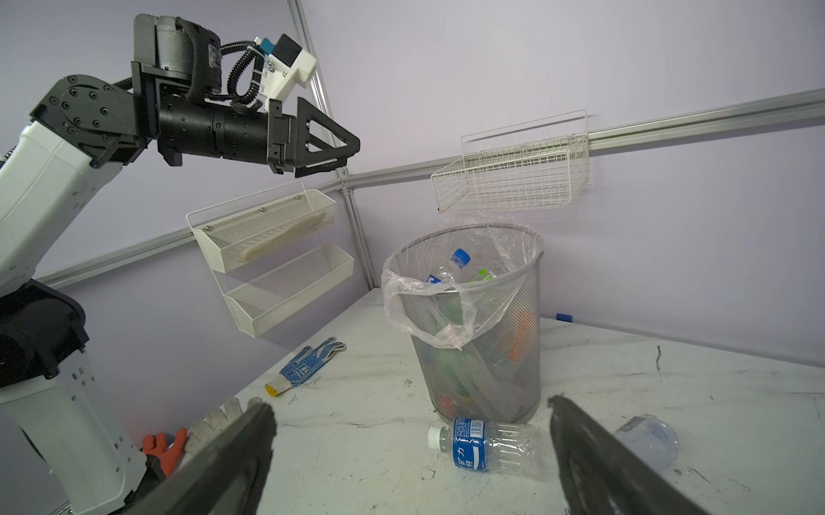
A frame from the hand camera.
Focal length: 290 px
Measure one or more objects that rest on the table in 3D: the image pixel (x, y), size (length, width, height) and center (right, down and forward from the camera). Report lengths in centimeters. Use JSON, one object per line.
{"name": "small blue object", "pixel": [469, 443], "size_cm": [4.5, 4.4, 6.5], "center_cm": [9.1, 27.6, 45.2]}

